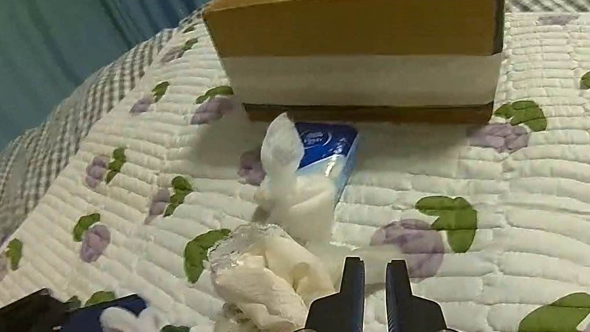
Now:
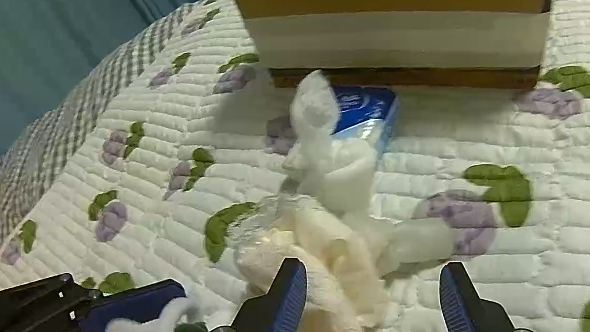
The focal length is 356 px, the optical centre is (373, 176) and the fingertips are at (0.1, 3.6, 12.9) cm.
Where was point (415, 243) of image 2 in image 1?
[372, 267]
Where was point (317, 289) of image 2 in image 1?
[286, 305]
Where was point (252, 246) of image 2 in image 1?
[227, 268]
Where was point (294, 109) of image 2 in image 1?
[263, 149]
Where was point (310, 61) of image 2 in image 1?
[280, 98]
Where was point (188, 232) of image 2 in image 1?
[168, 255]
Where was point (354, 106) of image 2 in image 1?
[319, 143]
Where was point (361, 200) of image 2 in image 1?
[322, 229]
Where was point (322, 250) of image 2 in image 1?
[288, 272]
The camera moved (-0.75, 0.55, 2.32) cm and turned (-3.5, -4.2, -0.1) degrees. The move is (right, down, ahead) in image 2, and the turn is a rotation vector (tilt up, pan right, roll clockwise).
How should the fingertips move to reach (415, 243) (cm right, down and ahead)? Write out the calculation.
In image 1: (372, 267)
Lens distortion: too large to triangulate
Estimated depth ≈ 16.5 cm
Right of the camera = (x - centre x) × depth / focal length = (415 - 373) × 16.5 / 356 = 1.9 cm
Down from the camera = (y - centre y) × depth / focal length = (243 - 176) × 16.5 / 356 = 3.1 cm
From the fingertips = (right, down, depth) - fingertips = (1.9, 3.1, 16.5) - (0.1, 3.6, 12.9) = (1.8, -0.5, 3.6) cm
Between the fingers? no
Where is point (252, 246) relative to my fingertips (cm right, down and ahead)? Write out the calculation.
In image 1: (227, 268)
Lens distortion: too large to triangulate
Estimated depth ≈ 14.1 cm
Right of the camera ≈ -5.1 cm
Down from the camera ≈ 2.9 cm
From the fingertips = (right, down, depth) - fingertips = (-5.1, 2.9, 14.1) - (0.1, 3.6, 12.9) = (-5.2, -0.7, 1.2) cm
Between the fingers? no
